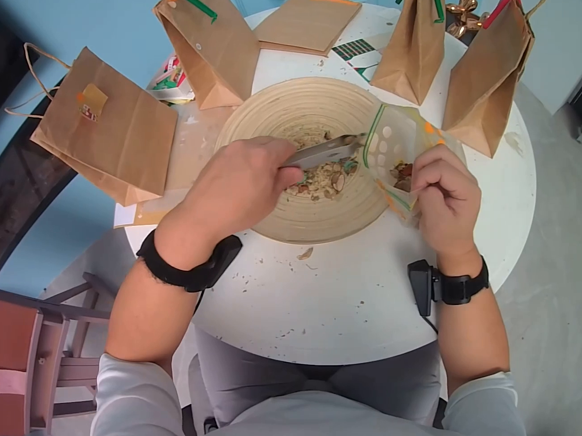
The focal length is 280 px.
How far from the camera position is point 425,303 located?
0.306m

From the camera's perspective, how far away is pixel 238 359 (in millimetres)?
432

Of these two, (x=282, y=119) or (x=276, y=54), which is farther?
(x=276, y=54)

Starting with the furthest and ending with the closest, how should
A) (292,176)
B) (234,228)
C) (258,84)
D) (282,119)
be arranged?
(258,84) → (282,119) → (292,176) → (234,228)

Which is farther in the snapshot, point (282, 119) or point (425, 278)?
point (282, 119)

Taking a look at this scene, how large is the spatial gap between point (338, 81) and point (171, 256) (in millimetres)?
393

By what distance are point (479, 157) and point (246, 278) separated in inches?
17.57

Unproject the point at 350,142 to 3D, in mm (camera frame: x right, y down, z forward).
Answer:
(68, -86, 300)

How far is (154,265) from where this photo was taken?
229 mm

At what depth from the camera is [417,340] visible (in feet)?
1.075

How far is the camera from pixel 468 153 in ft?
1.317

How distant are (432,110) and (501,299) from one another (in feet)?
2.504

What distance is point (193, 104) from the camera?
0.537 meters

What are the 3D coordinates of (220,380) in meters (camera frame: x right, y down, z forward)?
(-0.128, 0.299, 0.432)

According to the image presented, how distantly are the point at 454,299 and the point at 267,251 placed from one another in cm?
26.7

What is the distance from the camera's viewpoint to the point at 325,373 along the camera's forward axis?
528mm

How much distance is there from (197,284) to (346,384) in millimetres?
356

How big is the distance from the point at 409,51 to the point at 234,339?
1.811ft

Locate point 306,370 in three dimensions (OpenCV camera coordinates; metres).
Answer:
(0.036, 0.326, 0.525)

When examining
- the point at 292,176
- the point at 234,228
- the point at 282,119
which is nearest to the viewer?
the point at 234,228

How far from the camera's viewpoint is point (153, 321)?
0.788 feet

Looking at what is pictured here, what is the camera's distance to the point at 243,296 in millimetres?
386
